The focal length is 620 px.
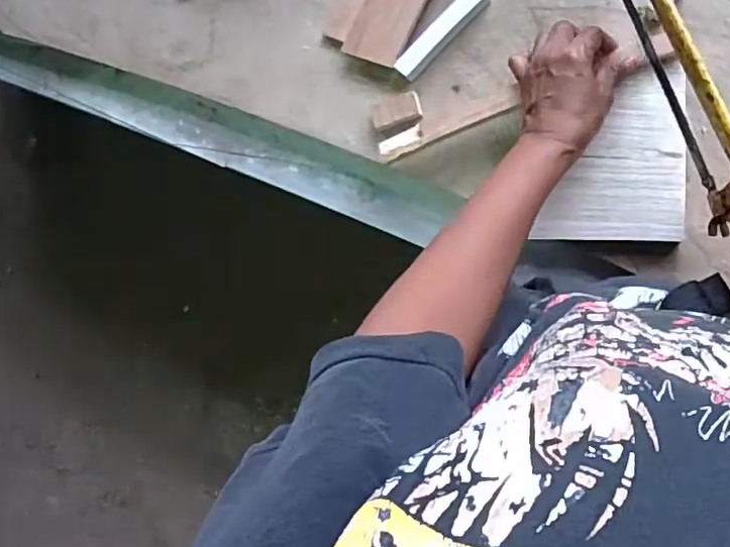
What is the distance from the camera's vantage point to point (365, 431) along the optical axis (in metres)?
0.242

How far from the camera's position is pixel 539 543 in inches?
6.07

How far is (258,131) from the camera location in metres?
0.627

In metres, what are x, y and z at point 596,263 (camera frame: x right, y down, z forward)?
(0.198, -0.010, 0.507)

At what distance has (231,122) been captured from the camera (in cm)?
64.1

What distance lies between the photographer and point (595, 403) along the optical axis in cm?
18.4

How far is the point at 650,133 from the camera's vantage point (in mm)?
464

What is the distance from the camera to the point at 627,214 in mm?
469

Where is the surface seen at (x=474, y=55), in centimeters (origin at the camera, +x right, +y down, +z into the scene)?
(8.6, -19.6, 52.9)

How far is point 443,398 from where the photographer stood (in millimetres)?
272

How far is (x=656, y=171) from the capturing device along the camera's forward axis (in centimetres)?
46.0

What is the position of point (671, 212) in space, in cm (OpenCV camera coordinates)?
(24.2, -5.4, 45.5)
